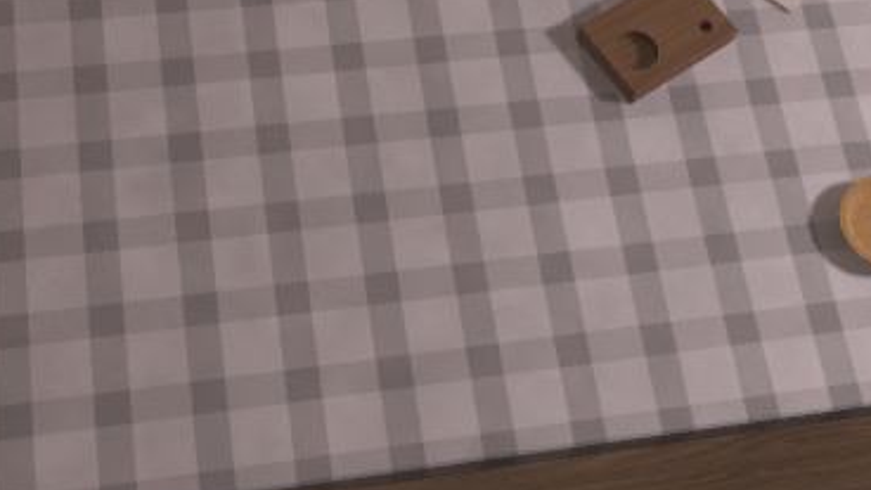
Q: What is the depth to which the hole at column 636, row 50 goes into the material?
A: Approximately 0.8 cm.
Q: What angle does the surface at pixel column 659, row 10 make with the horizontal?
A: Approximately 0 deg.
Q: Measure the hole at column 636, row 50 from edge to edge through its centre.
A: Approximately 2.9 cm.
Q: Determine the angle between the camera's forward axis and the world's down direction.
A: Approximately 24 deg.
